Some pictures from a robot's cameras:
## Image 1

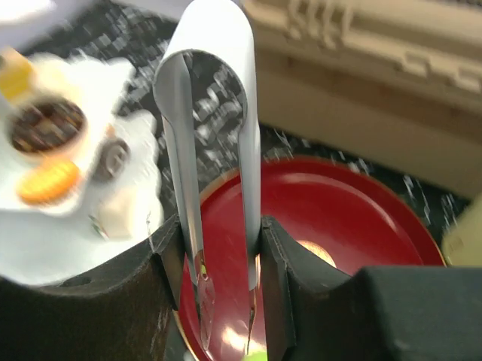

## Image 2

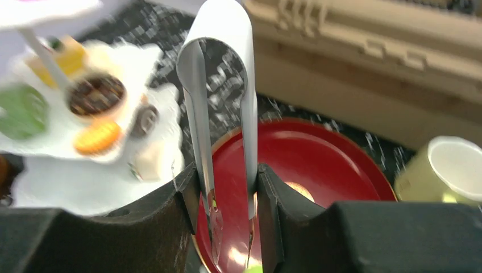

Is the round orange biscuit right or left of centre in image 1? Left
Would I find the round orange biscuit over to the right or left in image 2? Left
